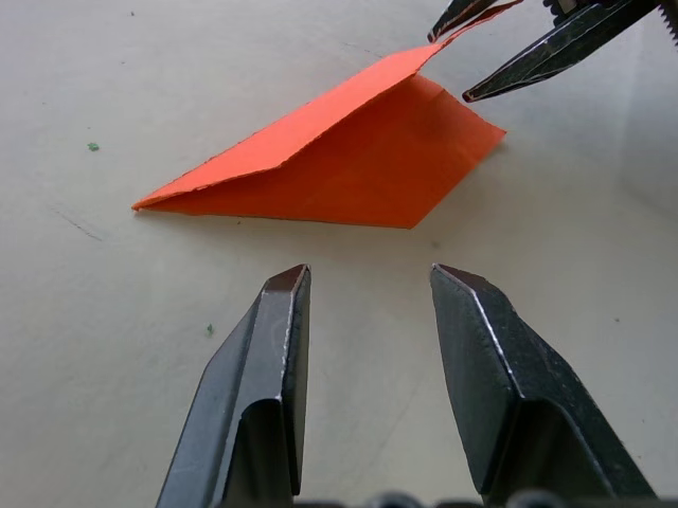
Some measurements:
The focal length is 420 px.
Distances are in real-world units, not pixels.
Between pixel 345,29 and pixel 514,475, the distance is 22 cm.
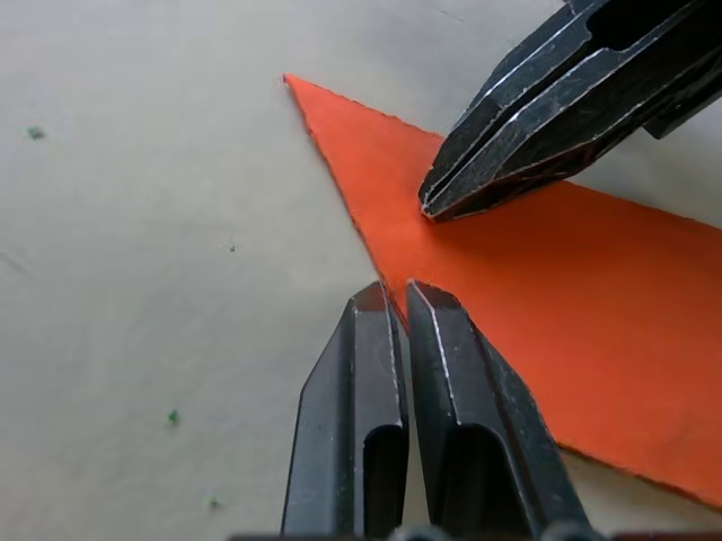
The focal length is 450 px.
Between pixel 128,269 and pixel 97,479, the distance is 4 cm.
